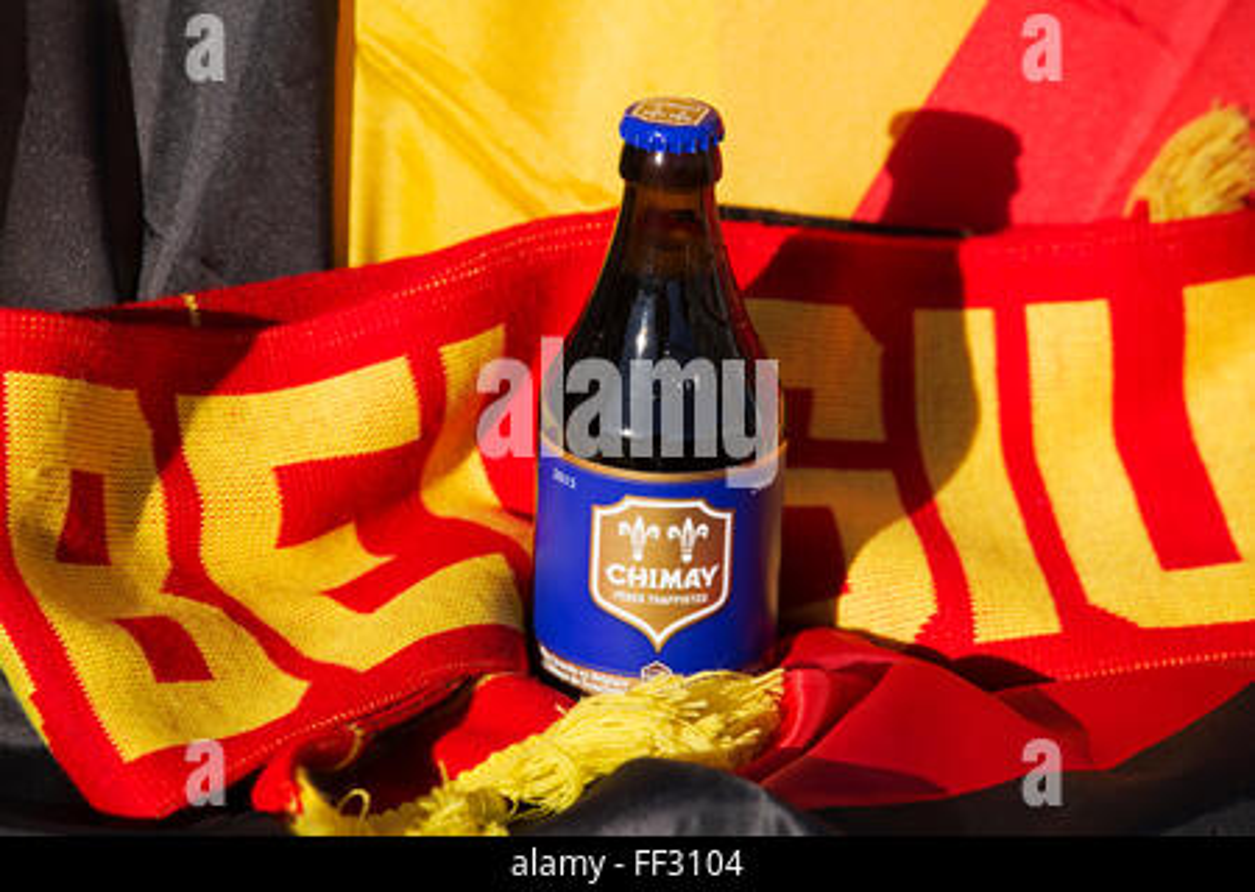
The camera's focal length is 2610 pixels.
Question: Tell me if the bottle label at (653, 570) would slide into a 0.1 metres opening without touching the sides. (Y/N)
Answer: Y

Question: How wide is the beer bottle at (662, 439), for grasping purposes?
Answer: Approx. 0.069 metres

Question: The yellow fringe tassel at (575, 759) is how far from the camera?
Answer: Approx. 0.726 metres

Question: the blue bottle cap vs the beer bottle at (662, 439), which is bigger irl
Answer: The beer bottle

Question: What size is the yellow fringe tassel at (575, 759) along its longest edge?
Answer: Approx. 0.141 metres

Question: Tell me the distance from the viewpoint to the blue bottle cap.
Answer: Approx. 0.735 metres

